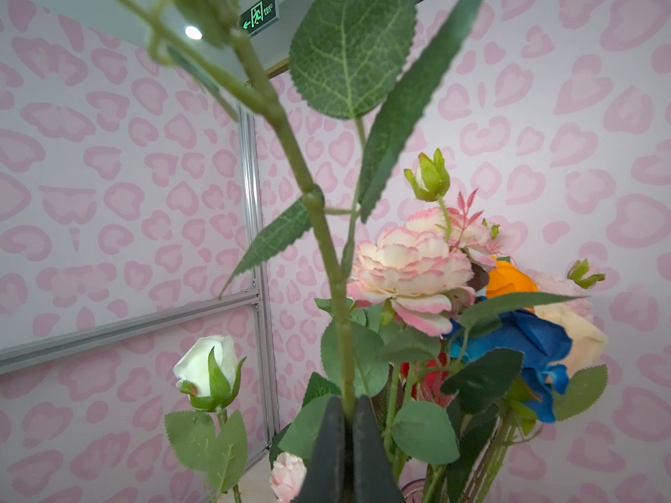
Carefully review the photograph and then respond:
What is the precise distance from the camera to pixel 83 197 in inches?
21.36

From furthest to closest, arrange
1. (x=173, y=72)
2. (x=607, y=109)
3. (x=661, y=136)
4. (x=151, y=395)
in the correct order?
(x=173, y=72) → (x=151, y=395) → (x=607, y=109) → (x=661, y=136)

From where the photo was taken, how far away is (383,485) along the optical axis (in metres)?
0.060

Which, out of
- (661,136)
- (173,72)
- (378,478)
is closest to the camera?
(378,478)

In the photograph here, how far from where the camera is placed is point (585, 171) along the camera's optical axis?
1.378ft

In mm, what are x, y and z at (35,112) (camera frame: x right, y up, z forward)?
(-510, 221, 497)

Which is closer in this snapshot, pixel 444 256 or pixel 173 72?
pixel 444 256

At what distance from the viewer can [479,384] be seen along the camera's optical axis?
0.152m

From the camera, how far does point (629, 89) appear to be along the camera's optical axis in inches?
15.23

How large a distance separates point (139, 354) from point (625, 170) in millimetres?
913

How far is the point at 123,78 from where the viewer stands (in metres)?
0.599

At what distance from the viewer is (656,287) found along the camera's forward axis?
0.380m

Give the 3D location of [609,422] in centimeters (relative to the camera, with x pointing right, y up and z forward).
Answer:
(42.3, -24.7, 41.5)

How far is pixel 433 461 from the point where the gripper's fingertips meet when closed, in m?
0.088

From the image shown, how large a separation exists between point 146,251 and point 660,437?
3.077 ft

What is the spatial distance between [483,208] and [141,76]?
756 millimetres

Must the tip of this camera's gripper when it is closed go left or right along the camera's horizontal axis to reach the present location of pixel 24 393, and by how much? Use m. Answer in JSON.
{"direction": "left", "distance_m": 0.508}

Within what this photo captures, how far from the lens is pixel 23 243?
1.579 ft

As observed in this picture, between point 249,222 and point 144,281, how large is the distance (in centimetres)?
29.1

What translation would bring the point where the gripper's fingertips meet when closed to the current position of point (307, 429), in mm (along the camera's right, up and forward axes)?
(-17, -35, 51)

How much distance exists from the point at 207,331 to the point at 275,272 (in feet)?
0.729

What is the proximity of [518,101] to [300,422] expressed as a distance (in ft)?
1.835

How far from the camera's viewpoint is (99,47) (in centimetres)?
56.7

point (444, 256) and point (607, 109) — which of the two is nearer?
point (444, 256)

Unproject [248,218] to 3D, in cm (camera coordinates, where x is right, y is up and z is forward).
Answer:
(-24.6, 8.7, 81.3)

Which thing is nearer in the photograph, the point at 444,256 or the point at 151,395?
the point at 444,256

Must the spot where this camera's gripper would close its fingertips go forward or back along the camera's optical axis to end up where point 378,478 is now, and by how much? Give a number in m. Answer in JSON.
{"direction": "back", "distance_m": 0.032}
